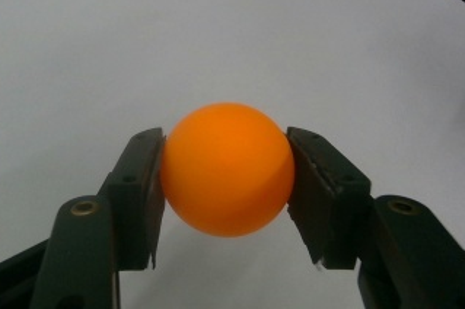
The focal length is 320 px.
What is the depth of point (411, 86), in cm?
26.2
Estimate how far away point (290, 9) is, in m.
0.277
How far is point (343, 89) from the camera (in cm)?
24.1
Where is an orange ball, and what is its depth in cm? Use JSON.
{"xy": [226, 169], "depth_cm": 7.0}
